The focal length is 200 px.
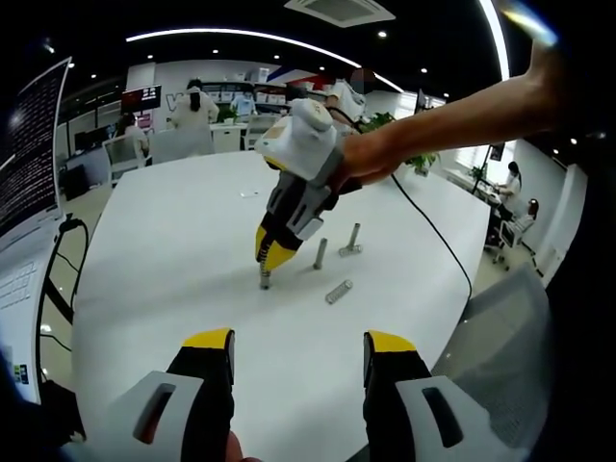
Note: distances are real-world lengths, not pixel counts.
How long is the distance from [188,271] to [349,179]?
285 mm

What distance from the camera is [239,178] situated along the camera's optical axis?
0.669 m

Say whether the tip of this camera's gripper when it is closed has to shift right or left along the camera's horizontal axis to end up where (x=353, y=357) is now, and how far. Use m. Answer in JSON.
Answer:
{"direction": "right", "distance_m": 0.061}

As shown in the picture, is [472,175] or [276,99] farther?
[276,99]

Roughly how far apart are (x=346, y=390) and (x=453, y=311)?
263 mm

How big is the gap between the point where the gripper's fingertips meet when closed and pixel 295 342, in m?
0.137

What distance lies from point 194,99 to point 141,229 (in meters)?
2.192

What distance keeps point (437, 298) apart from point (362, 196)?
443mm

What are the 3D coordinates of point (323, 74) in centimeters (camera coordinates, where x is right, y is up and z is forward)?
(65.6, 515.3, 474.7)

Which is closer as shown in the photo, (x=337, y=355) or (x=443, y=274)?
(x=337, y=355)

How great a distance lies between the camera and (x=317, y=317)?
269 mm

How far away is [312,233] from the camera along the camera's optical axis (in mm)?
231

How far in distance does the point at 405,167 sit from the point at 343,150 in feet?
2.569

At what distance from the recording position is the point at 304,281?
0.323 meters

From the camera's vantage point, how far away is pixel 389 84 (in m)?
4.244

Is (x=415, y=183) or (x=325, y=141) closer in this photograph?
(x=325, y=141)

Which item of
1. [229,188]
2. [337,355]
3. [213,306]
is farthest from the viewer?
[229,188]

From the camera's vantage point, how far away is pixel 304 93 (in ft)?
11.627

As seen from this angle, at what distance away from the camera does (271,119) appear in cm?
272.4

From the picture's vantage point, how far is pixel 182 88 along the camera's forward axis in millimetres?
3505

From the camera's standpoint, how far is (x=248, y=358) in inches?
8.07

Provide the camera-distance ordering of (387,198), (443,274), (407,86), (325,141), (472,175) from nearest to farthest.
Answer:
(325,141)
(443,274)
(387,198)
(472,175)
(407,86)

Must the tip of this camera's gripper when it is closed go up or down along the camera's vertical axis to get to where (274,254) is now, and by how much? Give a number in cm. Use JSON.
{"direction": "up", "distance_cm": 4.1}

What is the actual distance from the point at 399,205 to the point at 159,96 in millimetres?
3396

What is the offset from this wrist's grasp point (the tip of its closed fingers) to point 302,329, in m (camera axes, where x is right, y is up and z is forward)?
(-0.004, -0.059, 0.134)

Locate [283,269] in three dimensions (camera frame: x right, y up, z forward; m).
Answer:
(-0.032, -0.049, 0.337)

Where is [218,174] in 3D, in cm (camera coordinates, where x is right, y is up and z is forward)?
(-31.9, 24.8, 69.1)
